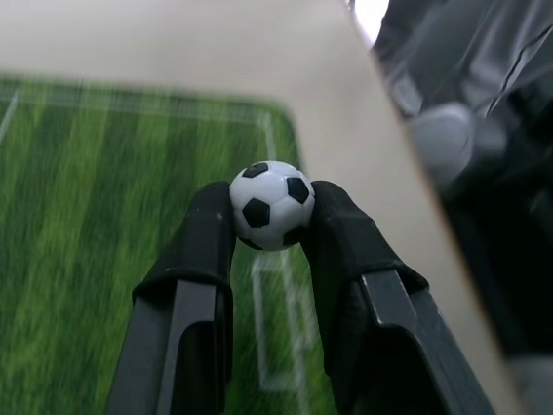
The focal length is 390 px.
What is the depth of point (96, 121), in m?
0.156
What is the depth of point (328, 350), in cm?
7.2
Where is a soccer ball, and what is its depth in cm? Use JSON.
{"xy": [270, 204], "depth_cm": 8.4}
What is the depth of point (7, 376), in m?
0.099
